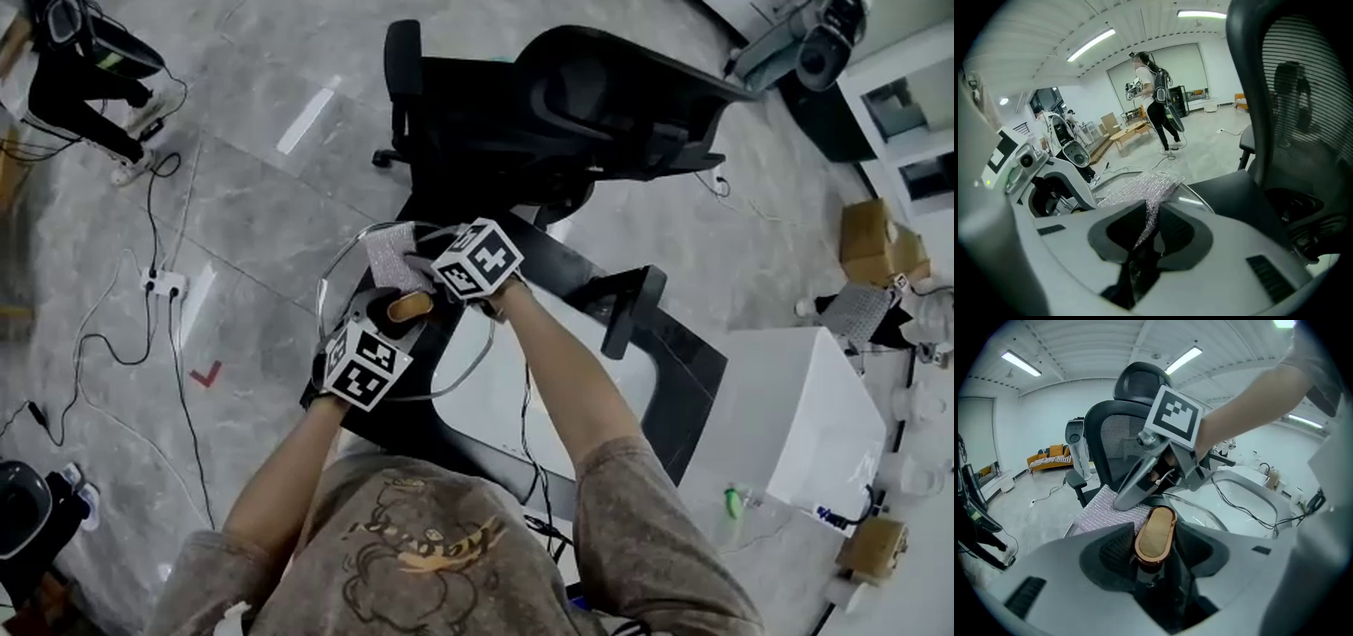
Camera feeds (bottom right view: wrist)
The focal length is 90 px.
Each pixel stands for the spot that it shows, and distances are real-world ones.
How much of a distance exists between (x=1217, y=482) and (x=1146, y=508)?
40.2 centimetres

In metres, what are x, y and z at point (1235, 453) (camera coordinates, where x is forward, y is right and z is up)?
(3.415, 3.706, 1.128)

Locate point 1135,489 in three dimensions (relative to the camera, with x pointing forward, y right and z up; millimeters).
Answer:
(123, -26, -15)

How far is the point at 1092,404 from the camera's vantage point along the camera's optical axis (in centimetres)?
211.8

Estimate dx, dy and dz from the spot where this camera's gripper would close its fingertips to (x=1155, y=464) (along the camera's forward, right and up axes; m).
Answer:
(0.004, -0.007, 0.070)

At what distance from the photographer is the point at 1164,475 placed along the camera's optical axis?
0.130 m

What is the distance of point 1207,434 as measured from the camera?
0.122 meters

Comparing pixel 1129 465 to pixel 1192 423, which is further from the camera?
pixel 1129 465

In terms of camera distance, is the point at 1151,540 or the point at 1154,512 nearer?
the point at 1151,540

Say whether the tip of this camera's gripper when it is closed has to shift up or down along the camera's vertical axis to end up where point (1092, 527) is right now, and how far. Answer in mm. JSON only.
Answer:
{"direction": "down", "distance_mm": 25}

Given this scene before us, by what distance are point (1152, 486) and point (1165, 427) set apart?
0.076m

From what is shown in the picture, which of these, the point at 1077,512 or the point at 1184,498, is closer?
the point at 1184,498

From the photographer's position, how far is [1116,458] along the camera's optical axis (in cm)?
31.8

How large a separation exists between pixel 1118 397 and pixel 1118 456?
19.9 centimetres

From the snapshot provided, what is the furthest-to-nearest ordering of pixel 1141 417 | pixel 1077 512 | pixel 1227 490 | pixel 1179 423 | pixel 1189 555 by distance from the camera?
pixel 1077 512
pixel 1227 490
pixel 1141 417
pixel 1179 423
pixel 1189 555

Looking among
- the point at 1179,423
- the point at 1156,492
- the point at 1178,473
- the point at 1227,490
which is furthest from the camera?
the point at 1227,490

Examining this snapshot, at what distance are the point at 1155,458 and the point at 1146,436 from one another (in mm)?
55

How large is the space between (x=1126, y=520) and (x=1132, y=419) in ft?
0.913

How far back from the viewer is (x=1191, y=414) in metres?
0.099

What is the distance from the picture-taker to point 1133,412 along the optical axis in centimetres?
23.9

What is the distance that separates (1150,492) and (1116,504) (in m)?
0.056

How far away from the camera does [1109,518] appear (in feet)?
0.435

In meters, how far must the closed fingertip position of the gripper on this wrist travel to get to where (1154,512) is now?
0.013

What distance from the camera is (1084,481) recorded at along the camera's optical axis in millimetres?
441

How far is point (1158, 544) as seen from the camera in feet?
0.253

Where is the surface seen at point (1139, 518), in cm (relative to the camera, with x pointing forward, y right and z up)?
(14.1, -2.4, -6.6)

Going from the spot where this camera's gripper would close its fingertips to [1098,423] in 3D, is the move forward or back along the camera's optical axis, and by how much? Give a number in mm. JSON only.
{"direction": "forward", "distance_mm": 88}
